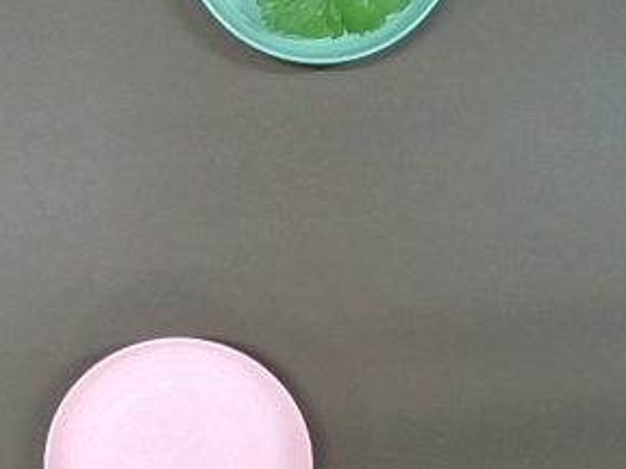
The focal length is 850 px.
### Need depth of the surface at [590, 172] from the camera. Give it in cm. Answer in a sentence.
From where the picture was taken, the surface at [590, 172] is about 65 cm away.

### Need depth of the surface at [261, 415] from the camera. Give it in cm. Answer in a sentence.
From where the picture was taken, the surface at [261, 415] is about 62 cm away.

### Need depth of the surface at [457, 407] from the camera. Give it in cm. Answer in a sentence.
From where the picture was taken, the surface at [457, 407] is about 64 cm away.

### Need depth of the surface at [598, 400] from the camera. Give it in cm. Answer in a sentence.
From where the picture was taken, the surface at [598, 400] is about 65 cm away.

